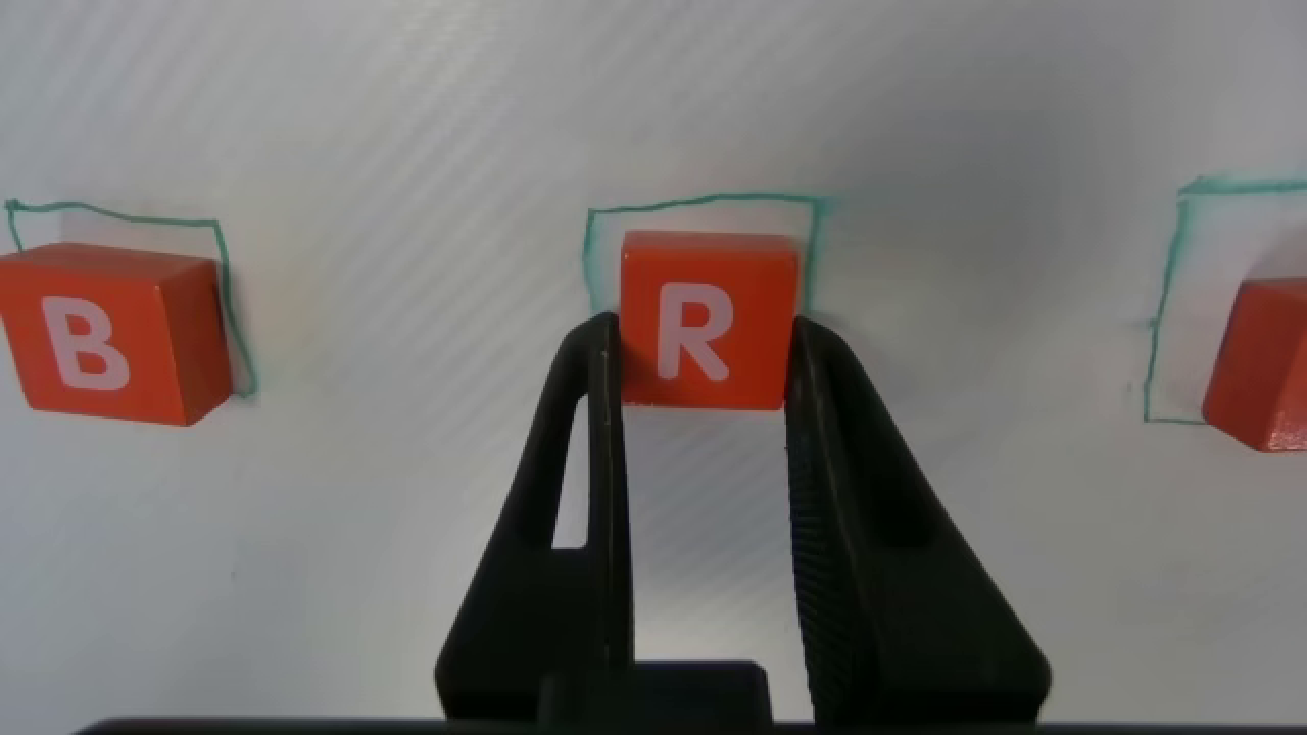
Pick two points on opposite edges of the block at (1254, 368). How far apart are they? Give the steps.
Physical span: about 3.1 cm
Opposite edges: (1254, 280), (1254, 448)
Span in the image = 448 - 280 = 168 px
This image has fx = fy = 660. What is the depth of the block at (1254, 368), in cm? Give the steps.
Depth = focal length * physical span / span in the image = 660 * 3.1 / 168 = 12.2 cm
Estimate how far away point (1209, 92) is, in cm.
11.0
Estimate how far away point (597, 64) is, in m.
0.110
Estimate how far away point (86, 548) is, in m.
0.154
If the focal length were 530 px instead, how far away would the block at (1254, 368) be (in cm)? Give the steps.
Depth = focal length * physical span / span in the image = 530 * 3.1 / 168 = 9.8 cm
